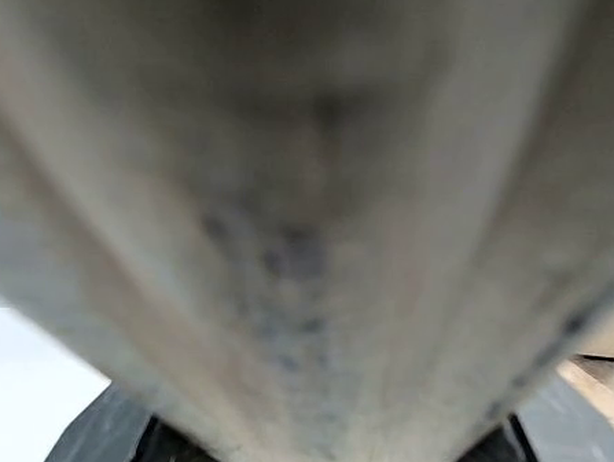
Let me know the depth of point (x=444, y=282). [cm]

4.6 cm

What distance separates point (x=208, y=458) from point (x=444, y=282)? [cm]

5.4 cm

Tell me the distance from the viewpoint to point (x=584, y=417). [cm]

5.7 cm

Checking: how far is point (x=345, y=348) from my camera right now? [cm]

5.2 cm

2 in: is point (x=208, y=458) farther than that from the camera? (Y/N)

Y

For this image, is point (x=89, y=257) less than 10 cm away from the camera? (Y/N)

Y

